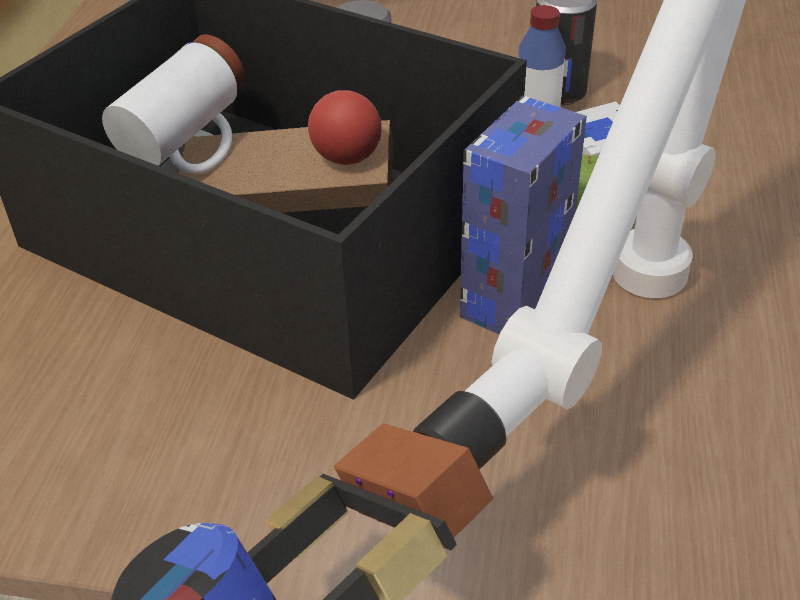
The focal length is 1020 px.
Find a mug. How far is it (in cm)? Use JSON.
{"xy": [174, 109], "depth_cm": 90.3}
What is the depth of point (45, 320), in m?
0.936
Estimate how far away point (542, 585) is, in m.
0.723
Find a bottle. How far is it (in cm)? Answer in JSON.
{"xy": [543, 56], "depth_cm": 107.7}
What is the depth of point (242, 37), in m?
1.095
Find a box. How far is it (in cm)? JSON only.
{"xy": [292, 170], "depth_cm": 95.3}
